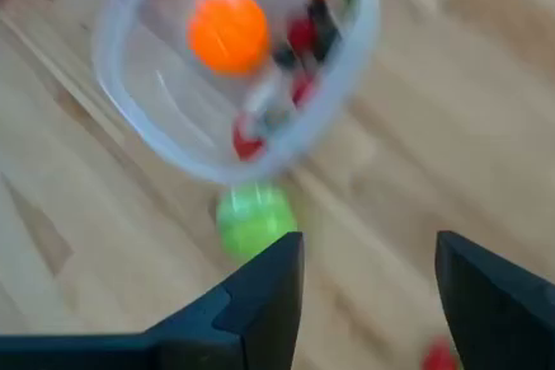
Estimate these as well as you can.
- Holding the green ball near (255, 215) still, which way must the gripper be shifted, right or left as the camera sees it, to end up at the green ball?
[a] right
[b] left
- b
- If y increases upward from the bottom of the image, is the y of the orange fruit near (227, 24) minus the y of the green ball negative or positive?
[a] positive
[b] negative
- a
